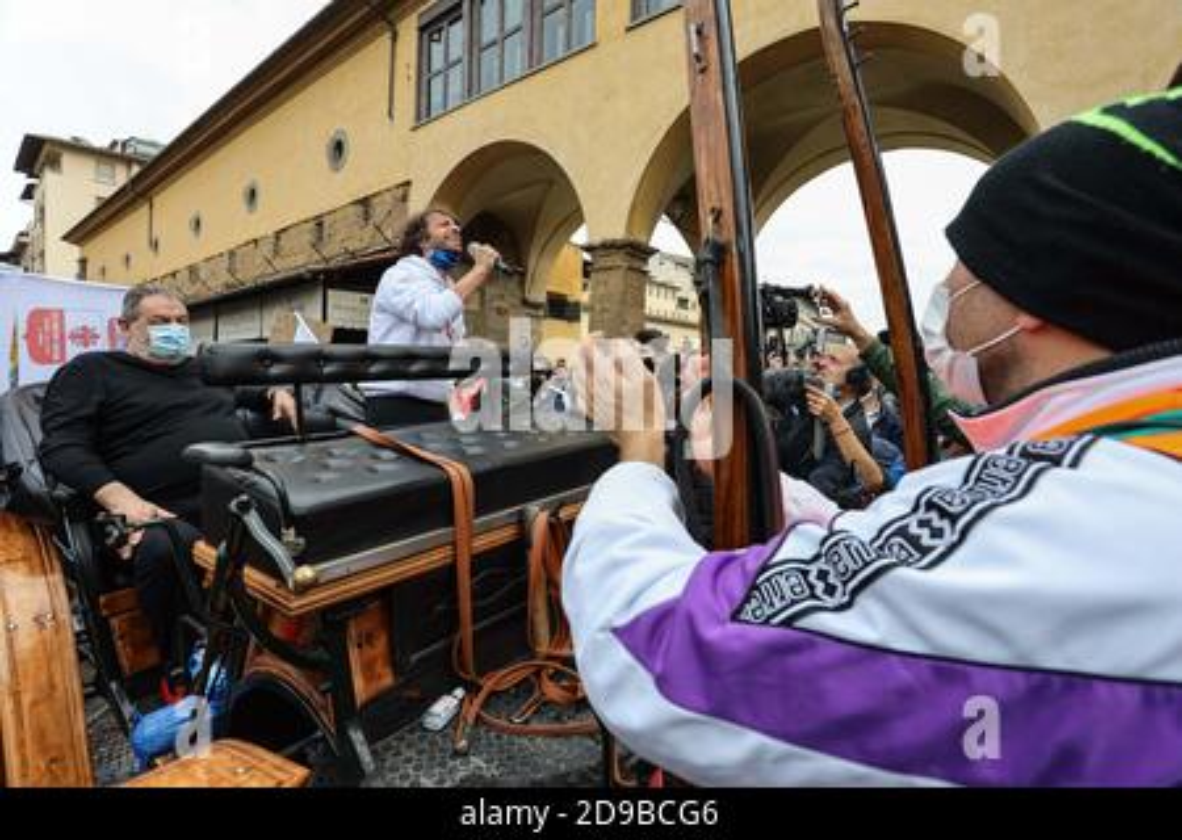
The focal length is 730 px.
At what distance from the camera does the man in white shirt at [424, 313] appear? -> 2.64 meters
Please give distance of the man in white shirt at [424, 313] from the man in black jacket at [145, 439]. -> 1.03 meters
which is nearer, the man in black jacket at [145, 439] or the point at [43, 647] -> the point at [43, 647]
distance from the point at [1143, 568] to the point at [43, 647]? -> 2.23 meters
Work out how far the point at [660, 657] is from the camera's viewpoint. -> 0.89 meters
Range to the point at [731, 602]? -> 0.89 meters
